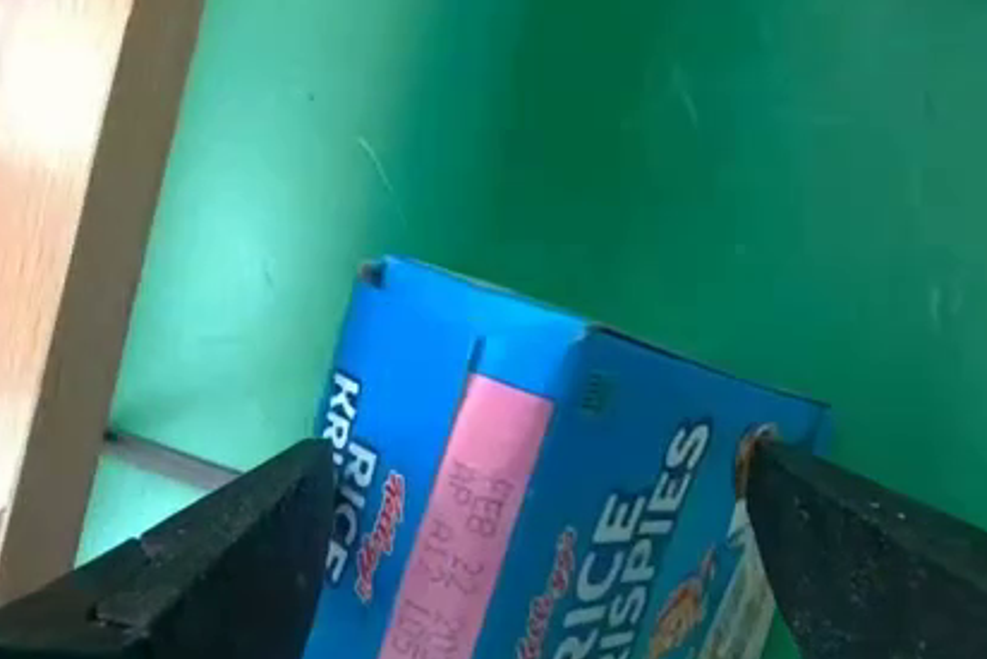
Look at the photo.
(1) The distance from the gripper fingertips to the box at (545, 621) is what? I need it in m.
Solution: The gap is 0.020 metres.
